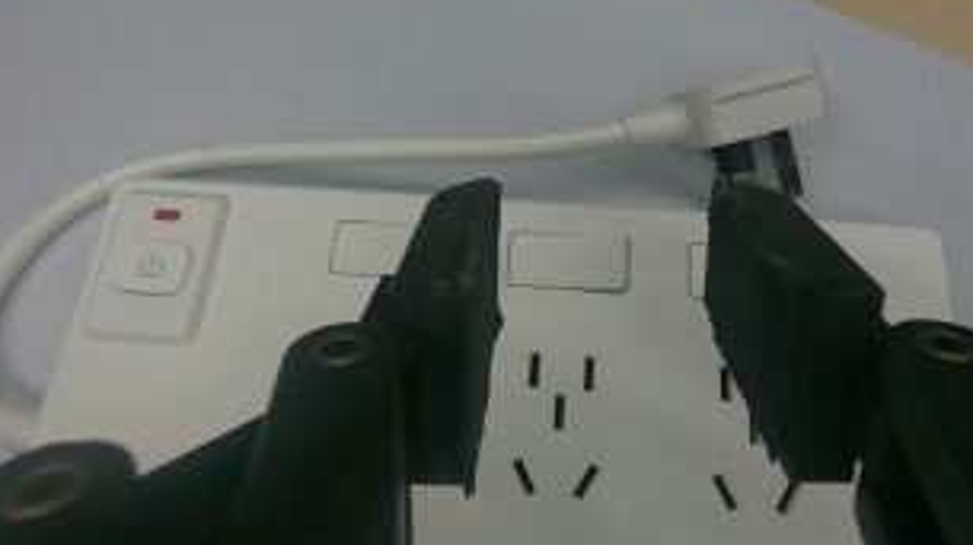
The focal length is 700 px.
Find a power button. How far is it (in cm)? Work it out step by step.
Pixel: (148, 262)
Opposite edges: (110, 267), (189, 267)
Apparent size = 189 - 110 = 79 px
Physical size ~ 2.0 cm
Depth = focal length * physical size / apparent size = 700 * 2.0 / 79 = 17.7 cm
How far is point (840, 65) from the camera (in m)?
0.217
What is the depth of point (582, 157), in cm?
20.7
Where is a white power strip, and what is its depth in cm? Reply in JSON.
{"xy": [633, 486], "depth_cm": 15.0}
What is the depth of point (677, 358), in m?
0.160
